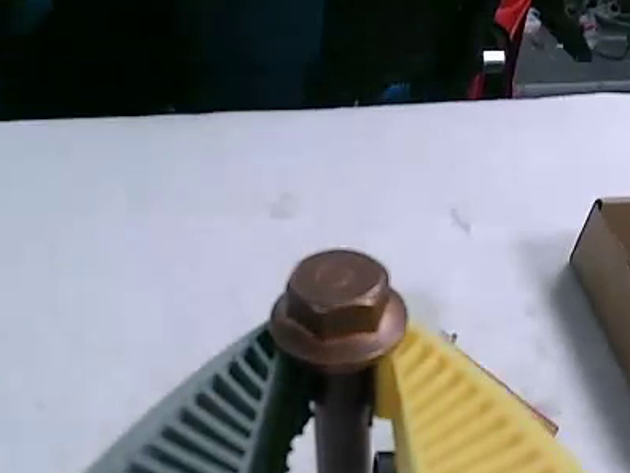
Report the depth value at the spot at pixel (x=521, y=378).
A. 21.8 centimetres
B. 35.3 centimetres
B
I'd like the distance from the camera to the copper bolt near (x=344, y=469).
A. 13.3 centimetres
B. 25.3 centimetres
A
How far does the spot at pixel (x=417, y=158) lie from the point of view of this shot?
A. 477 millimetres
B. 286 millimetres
A
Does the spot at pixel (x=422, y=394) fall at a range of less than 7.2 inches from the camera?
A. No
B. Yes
B
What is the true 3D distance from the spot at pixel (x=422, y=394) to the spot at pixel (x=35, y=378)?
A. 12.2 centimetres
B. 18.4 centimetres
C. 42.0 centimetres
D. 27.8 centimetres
D
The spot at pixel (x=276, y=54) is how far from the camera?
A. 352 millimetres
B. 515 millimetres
B
